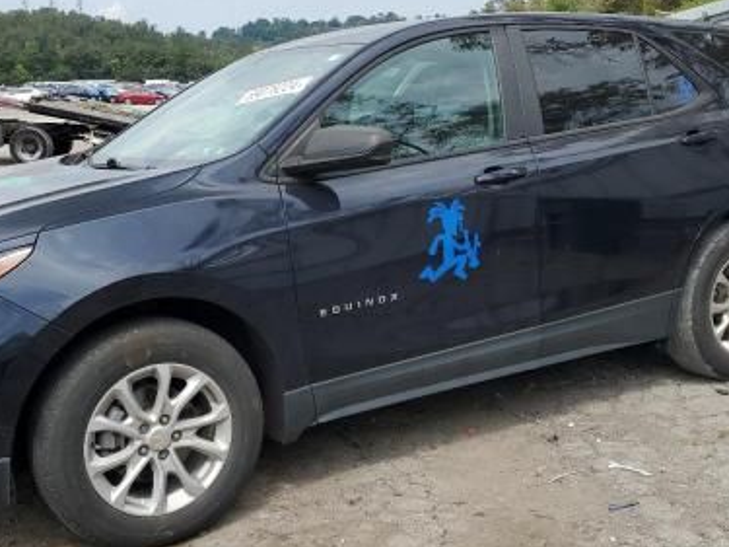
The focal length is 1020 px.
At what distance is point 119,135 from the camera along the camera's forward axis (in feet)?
15.8

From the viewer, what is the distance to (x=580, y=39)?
4590 mm

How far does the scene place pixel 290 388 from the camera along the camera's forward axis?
12.1 feet

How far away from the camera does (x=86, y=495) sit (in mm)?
3282

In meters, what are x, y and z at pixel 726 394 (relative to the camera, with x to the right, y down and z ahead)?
(1.70, 0.57, 4.87)

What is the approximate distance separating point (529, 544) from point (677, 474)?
867mm

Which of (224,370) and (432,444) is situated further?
(432,444)

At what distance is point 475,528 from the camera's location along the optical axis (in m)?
3.60

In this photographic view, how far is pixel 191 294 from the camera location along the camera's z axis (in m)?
3.44

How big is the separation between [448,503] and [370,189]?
1.20 m

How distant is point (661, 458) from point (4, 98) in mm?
17543

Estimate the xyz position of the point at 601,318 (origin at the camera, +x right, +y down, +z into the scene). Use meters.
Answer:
(1.04, 0.20, 4.53)

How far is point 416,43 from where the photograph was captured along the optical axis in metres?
4.15

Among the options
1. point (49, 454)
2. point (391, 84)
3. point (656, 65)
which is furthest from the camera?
point (656, 65)

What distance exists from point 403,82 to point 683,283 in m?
1.70

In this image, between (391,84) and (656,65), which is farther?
(656,65)

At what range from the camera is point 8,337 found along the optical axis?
315 cm

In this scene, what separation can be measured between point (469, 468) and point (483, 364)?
1.38ft

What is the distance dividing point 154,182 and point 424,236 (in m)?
1.04

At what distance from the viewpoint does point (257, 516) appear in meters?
3.72

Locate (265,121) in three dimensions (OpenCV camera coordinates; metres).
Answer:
(-0.37, -0.57, 3.85)

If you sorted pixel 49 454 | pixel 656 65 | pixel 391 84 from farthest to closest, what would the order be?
pixel 656 65
pixel 391 84
pixel 49 454

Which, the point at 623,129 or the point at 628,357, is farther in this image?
the point at 628,357
